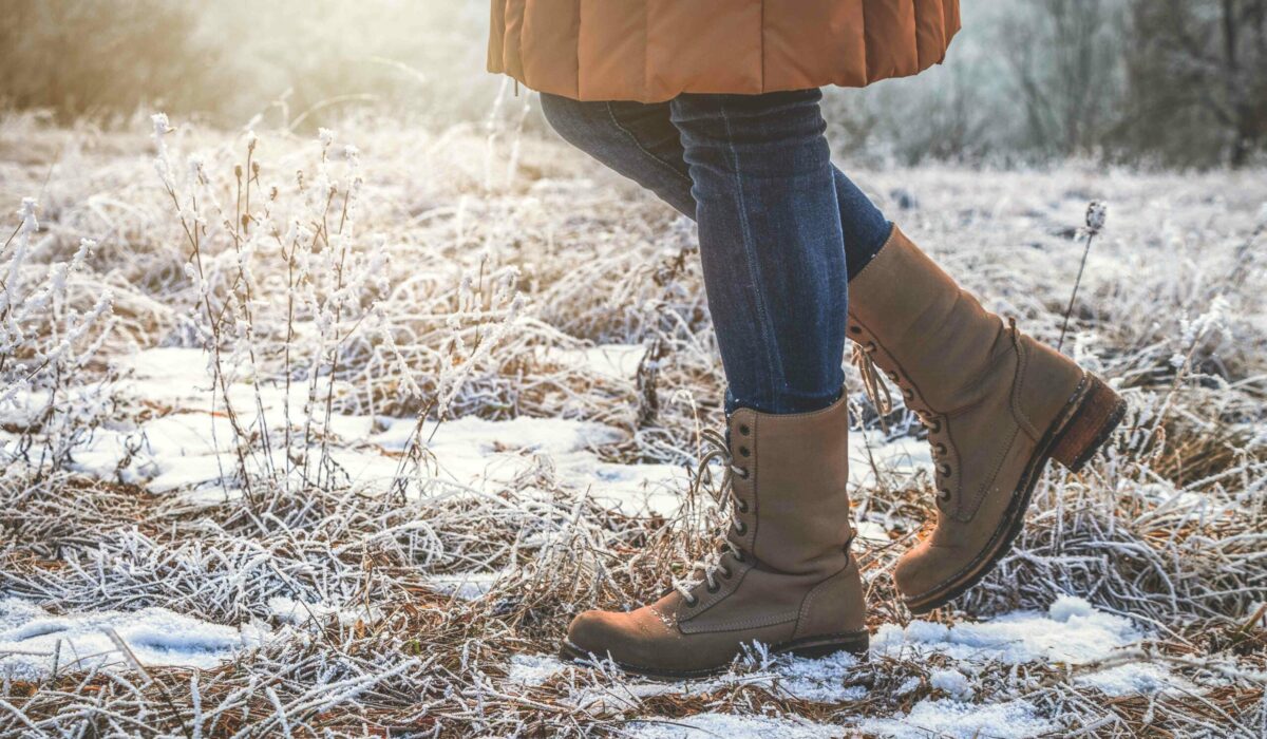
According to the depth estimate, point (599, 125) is 1151 millimeters from the camera.
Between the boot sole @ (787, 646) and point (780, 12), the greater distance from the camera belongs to the boot sole @ (787, 646).
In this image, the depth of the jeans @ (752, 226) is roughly 1082 millimeters.
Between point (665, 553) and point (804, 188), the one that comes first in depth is point (804, 188).
